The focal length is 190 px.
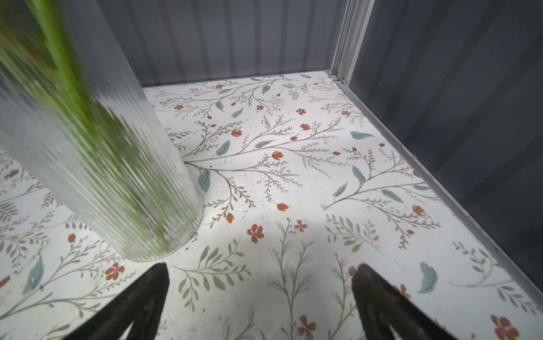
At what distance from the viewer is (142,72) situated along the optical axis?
1.331 feet

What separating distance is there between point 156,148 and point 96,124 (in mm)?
35

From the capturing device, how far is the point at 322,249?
17.7 centimetres

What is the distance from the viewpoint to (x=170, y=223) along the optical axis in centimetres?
15.7

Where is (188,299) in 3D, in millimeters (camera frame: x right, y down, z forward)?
(-59, 101, 154)

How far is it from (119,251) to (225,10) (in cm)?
39.7

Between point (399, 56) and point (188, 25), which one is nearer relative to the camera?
point (399, 56)

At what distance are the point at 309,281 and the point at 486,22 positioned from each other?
1.029 ft

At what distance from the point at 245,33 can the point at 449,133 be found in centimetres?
37.9

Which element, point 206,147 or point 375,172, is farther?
point 206,147

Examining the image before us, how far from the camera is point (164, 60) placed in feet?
1.304

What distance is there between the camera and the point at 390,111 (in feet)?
1.142

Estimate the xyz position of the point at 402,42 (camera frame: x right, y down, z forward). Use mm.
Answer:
(227, -185, 304)

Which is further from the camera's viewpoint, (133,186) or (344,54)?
(344,54)

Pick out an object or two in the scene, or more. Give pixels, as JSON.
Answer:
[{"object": "clear ribbed vase", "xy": [96, 165]}]

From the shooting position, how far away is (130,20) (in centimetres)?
34.2

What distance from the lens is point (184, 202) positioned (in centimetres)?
16.3

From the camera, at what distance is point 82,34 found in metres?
0.083
